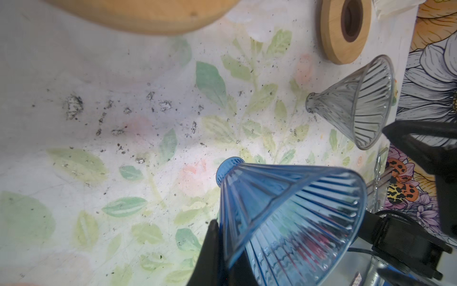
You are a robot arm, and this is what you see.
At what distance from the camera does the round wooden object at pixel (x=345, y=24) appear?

The camera is 9.9 in from the round wooden object at pixel (x=345, y=24).

